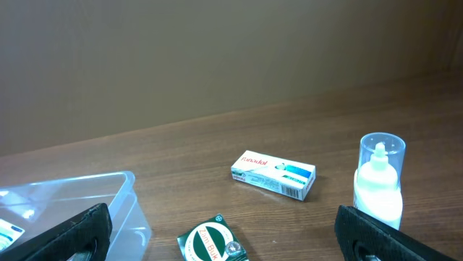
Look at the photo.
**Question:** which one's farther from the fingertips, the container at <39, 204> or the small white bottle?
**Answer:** container

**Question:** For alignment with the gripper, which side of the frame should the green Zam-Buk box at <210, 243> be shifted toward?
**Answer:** right

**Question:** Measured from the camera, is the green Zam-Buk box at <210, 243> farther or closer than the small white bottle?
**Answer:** farther

